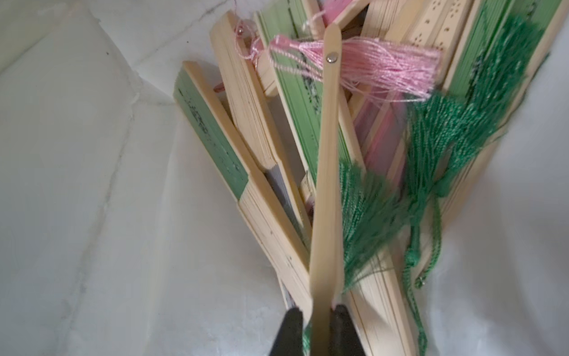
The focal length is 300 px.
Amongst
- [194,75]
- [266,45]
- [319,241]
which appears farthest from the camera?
[194,75]

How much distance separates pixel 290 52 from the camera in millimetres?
165

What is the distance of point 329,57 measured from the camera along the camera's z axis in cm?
14.7

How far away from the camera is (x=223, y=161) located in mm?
212

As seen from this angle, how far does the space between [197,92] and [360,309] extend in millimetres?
169

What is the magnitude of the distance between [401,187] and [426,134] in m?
0.029

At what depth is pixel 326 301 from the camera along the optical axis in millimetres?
98

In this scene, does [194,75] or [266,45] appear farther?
[194,75]

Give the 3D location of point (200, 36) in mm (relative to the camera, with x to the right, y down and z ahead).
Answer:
(-60, -97, 222)

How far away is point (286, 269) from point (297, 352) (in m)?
0.105

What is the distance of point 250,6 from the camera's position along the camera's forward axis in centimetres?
19.7

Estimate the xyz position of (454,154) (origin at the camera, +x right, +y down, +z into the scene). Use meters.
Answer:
(0.084, -0.011, 0.140)

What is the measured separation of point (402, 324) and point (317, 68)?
13.0 cm

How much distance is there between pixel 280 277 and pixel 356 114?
0.103 metres

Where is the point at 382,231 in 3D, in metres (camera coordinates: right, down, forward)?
(0.051, 0.025, 0.152)

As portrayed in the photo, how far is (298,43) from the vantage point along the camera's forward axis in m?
0.161

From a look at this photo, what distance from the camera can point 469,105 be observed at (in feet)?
0.429

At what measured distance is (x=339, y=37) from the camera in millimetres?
147

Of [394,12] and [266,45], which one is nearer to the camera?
[394,12]

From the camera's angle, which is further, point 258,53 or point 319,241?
point 258,53

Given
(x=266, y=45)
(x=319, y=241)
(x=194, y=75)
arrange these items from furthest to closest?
(x=194, y=75), (x=266, y=45), (x=319, y=241)

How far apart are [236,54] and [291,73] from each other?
50mm

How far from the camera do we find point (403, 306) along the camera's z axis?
0.154 m
